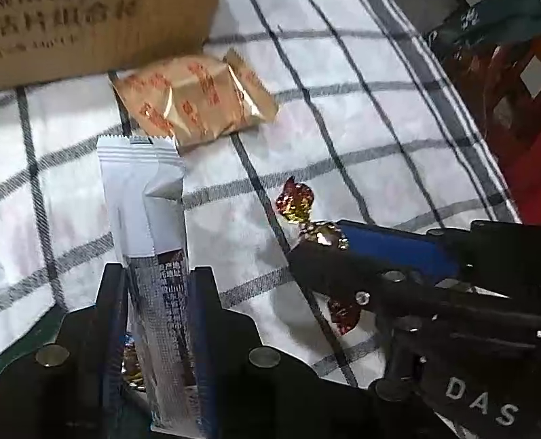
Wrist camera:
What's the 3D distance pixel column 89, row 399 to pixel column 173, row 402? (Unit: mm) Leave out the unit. 63
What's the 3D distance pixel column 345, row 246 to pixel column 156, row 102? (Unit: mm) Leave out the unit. 112
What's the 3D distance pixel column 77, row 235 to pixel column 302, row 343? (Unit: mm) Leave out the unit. 127
